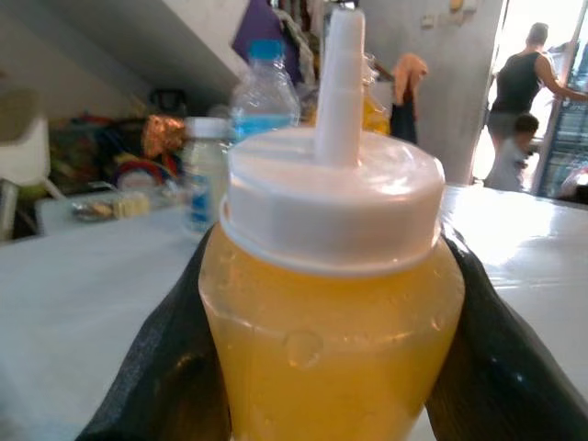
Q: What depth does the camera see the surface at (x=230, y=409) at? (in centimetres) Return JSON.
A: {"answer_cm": 6.5}
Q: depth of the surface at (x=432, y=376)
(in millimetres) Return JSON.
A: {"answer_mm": 63}
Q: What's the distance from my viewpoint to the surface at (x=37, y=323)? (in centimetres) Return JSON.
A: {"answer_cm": 29.3}
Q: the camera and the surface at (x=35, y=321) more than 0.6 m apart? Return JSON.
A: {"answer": false}
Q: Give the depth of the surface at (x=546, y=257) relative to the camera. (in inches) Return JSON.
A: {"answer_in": 15.5}
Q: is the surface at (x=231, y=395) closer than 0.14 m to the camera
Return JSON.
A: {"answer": true}
